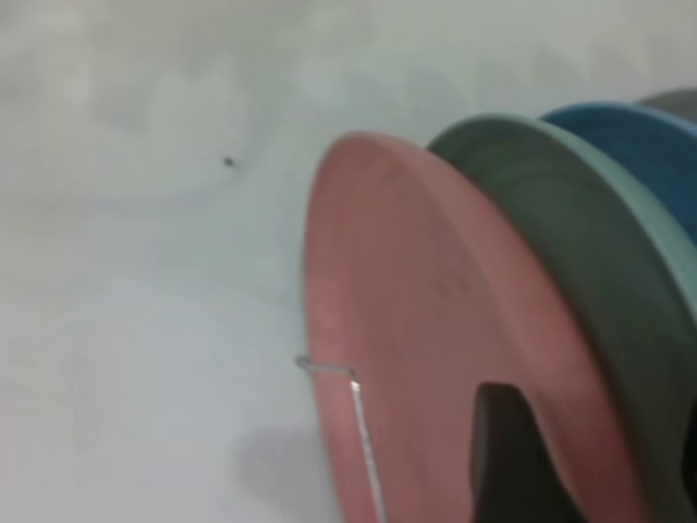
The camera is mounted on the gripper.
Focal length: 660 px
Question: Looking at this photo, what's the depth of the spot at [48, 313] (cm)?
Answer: 31.8 centimeters

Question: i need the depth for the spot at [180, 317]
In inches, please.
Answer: 12.9 inches

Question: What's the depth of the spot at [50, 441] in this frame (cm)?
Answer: 30.4 centimeters

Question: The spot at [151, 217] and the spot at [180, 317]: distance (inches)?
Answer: 2.1 inches

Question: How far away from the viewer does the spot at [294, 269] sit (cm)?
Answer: 34.5 centimeters

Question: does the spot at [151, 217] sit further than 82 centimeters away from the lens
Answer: No

